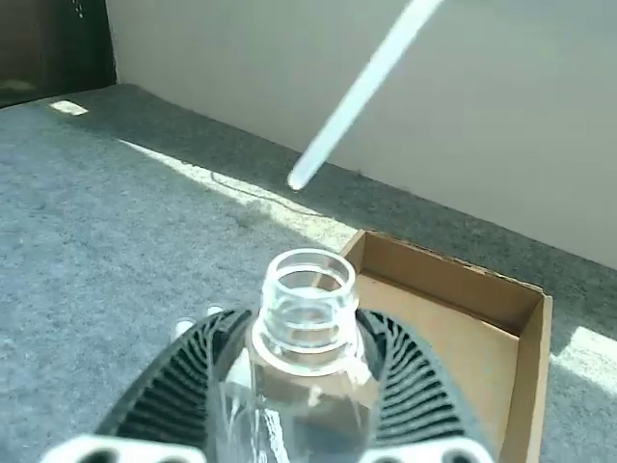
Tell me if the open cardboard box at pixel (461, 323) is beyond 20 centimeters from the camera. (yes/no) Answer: yes
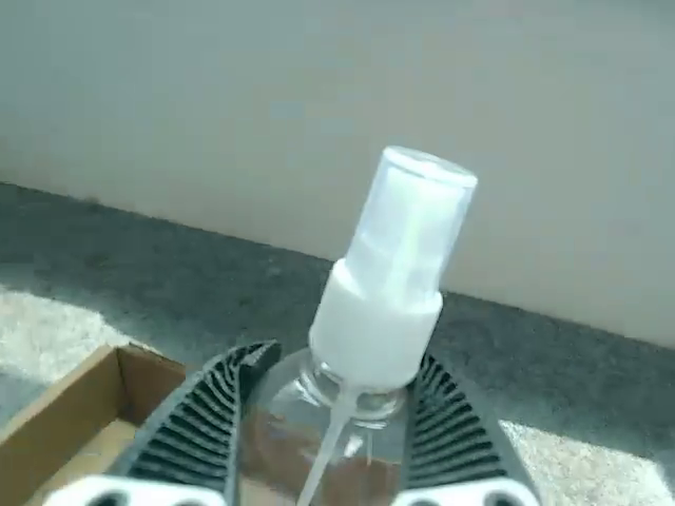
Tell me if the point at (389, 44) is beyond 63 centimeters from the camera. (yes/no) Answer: no
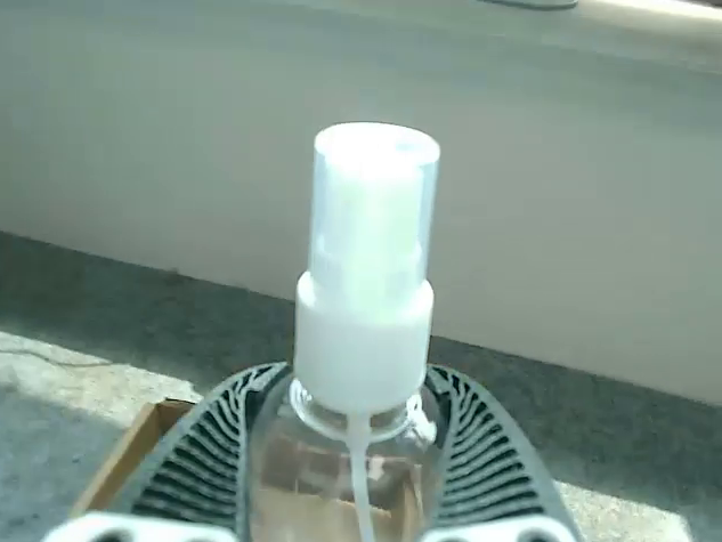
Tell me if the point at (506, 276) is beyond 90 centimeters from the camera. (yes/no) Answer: no
